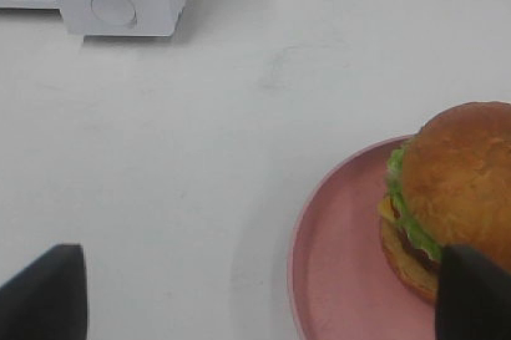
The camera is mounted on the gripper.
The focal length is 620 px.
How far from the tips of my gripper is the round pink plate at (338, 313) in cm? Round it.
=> I estimate 27 cm.
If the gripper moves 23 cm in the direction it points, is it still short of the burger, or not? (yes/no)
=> No
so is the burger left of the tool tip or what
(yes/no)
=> No
